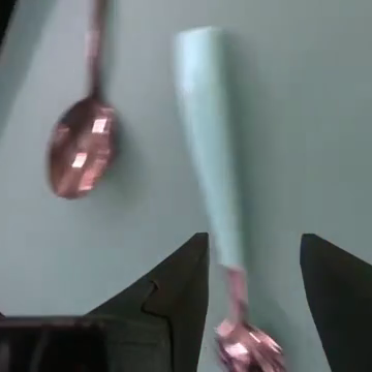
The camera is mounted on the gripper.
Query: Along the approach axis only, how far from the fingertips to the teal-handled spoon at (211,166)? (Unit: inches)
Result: 2.9
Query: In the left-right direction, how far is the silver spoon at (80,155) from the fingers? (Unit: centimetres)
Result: left 9.9
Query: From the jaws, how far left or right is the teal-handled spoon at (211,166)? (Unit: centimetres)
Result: left 1.8
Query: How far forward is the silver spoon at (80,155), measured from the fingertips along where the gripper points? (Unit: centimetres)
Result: 10.0
